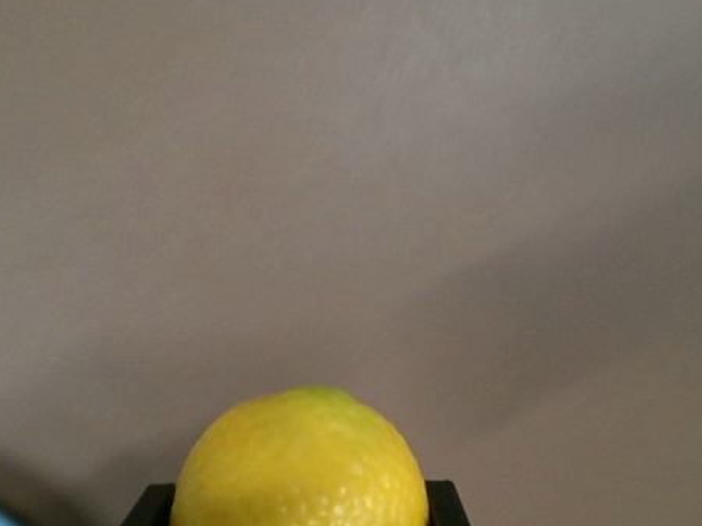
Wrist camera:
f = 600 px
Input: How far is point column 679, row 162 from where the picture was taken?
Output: 29.8 cm.
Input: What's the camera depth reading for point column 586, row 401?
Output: 29.9 cm.
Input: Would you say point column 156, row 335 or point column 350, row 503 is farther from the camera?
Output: Point column 156, row 335.
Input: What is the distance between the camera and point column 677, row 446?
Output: 30.4 cm.
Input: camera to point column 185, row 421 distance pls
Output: 28.1 cm.
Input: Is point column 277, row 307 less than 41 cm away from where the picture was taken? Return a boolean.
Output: True
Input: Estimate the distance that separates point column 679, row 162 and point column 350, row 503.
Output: 26.2 cm.
